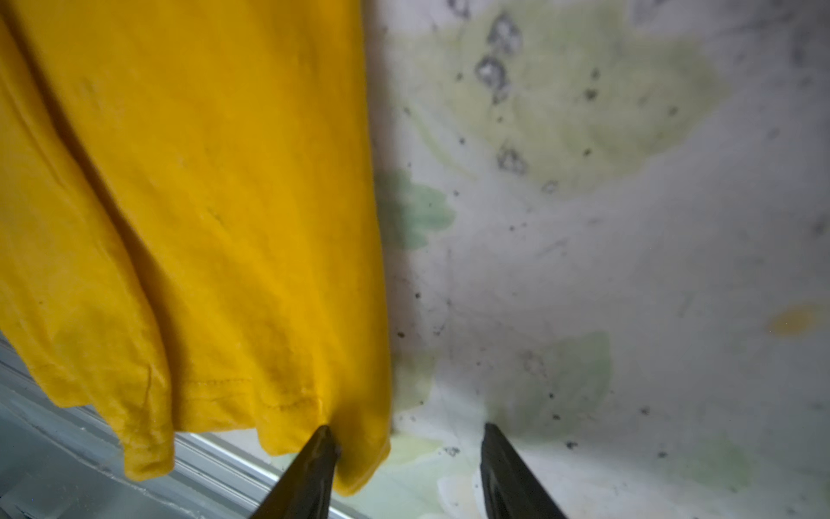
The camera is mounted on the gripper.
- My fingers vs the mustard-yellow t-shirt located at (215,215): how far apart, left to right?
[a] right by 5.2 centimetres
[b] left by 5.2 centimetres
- b
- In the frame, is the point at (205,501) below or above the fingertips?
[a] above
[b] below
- b
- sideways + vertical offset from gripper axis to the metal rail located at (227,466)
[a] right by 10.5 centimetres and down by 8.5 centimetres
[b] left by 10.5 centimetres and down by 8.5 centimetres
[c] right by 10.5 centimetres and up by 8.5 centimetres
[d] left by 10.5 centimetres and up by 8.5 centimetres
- b
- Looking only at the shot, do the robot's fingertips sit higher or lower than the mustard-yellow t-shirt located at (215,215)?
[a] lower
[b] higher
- a
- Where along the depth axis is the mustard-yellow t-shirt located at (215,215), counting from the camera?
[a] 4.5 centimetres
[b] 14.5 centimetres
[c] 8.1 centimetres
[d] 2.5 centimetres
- c
